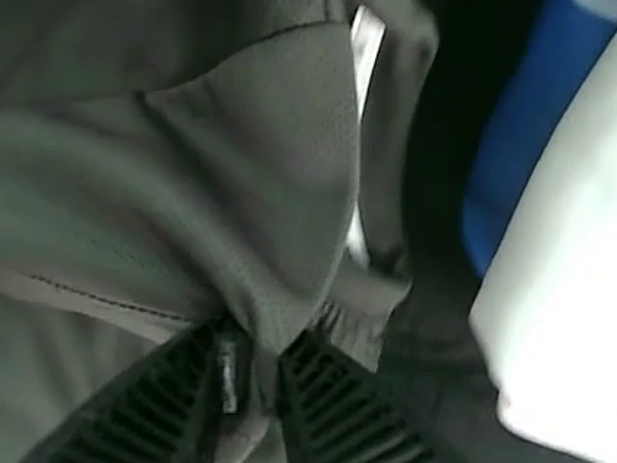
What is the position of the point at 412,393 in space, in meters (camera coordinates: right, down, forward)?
(0.036, 0.056, 0.236)

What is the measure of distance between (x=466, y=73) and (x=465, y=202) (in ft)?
0.145

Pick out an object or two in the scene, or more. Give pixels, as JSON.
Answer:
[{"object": "grey shirt", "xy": [110, 173]}]

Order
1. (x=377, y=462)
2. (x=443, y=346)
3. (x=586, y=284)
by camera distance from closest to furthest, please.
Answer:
(x=377, y=462) → (x=586, y=284) → (x=443, y=346)

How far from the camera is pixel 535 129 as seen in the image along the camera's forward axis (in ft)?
0.623

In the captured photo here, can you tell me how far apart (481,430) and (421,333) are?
0.138 ft

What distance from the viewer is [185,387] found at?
10.7 cm

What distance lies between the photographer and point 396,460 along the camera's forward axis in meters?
0.092

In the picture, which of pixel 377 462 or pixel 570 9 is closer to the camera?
pixel 377 462

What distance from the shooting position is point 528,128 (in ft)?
0.632

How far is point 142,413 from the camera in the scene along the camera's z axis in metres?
0.099

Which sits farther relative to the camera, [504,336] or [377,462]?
[504,336]

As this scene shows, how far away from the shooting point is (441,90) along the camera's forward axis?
22.1 centimetres

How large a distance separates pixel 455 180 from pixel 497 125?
27mm

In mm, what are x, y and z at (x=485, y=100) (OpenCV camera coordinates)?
(59, -43, 223)

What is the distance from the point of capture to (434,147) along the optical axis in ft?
0.733

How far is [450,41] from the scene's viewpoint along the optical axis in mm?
219

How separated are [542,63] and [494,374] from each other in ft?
0.285
